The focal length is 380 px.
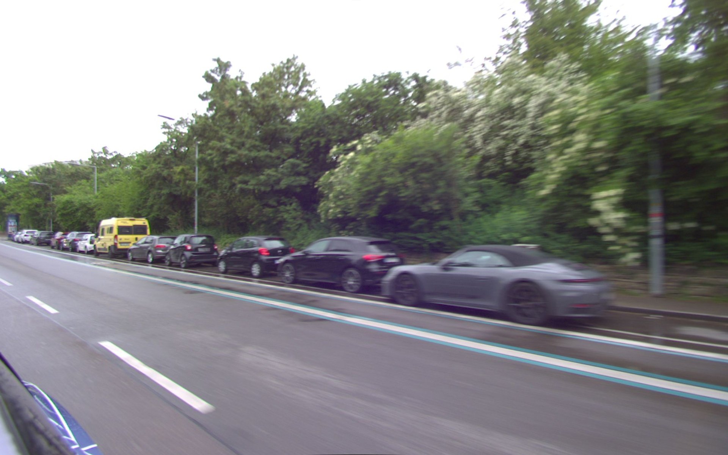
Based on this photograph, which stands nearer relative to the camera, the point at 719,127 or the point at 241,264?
the point at 719,127

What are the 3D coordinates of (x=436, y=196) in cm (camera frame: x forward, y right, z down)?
(1274, 265, -97)

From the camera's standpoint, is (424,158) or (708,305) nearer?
(708,305)

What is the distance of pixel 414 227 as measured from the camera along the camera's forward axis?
1400 centimetres

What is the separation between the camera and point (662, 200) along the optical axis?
8469mm

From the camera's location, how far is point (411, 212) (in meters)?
13.6

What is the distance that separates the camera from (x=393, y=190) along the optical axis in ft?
41.2

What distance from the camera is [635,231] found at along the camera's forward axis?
9187 millimetres

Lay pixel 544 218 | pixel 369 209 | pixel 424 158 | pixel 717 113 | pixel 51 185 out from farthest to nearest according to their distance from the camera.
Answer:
pixel 51 185 > pixel 369 209 > pixel 424 158 > pixel 544 218 > pixel 717 113

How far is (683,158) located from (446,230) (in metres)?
6.18

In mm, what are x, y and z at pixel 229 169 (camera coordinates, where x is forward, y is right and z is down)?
(20141, -6867, -2921)

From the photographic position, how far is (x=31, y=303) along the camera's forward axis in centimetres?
792

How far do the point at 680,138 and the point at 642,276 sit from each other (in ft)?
10.3

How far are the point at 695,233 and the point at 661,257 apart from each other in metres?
0.94

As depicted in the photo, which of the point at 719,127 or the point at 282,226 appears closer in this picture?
the point at 719,127

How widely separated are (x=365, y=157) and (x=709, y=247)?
377 inches

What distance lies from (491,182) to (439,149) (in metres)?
3.77

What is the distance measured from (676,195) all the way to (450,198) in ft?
18.7

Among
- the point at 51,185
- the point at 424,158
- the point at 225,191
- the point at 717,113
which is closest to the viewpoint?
the point at 717,113

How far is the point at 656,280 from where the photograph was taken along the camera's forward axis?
835 centimetres

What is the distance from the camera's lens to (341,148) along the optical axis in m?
16.7

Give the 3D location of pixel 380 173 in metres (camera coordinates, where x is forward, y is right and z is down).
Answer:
(12.73, 0.75, -1.71)

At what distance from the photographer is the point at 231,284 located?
36.9 ft
